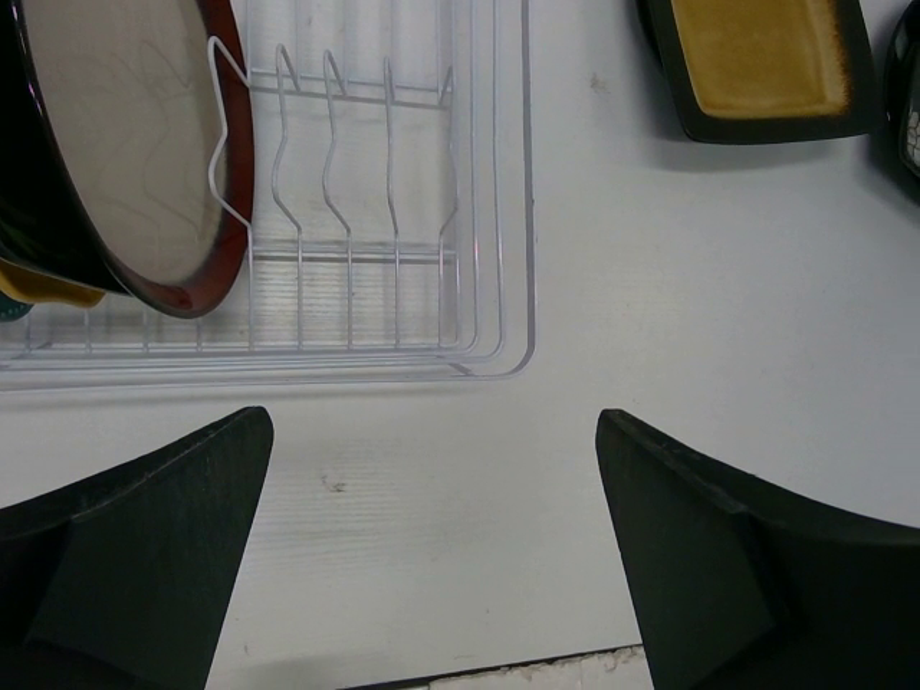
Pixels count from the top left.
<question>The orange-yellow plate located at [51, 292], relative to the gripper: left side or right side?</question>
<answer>left</answer>
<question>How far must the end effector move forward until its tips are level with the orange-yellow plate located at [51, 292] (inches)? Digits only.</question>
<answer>3.2</answer>
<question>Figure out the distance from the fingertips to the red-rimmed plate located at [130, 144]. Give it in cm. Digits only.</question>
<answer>19.0</answer>
